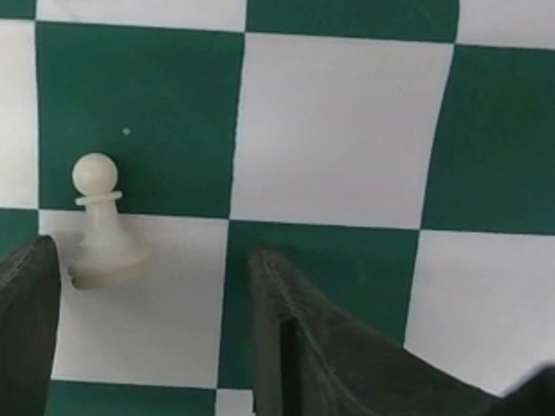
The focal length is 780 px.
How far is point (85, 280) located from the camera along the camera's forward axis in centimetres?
15.1

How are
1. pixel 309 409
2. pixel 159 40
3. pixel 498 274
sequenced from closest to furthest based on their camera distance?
pixel 309 409 → pixel 159 40 → pixel 498 274

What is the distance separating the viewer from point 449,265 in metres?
0.16

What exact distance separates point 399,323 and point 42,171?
7.7cm

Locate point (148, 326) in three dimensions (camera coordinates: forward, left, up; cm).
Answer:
(15.6, 2.6, -2.4)

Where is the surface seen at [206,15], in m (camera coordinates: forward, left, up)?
(0.138, 0.013, 0.035)

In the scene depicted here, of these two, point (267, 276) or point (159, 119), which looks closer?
point (267, 276)

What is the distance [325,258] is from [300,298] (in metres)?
0.04

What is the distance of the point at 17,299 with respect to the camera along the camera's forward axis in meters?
0.11

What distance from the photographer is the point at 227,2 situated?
138 millimetres

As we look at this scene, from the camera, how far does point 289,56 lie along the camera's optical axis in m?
0.14

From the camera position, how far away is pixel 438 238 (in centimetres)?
15.6

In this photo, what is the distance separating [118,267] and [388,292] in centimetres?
5.4

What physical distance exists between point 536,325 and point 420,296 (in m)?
0.03

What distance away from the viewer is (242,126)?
14.5cm

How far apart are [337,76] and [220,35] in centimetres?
2.3

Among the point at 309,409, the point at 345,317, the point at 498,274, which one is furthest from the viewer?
the point at 498,274

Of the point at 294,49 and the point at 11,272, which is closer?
the point at 11,272

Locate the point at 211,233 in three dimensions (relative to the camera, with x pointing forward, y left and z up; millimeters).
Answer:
(151, 13, -5)

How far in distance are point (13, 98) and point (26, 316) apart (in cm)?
4.8

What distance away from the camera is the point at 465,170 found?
0.15m

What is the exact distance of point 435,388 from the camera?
82mm

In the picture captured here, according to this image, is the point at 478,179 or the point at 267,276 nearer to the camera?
the point at 267,276
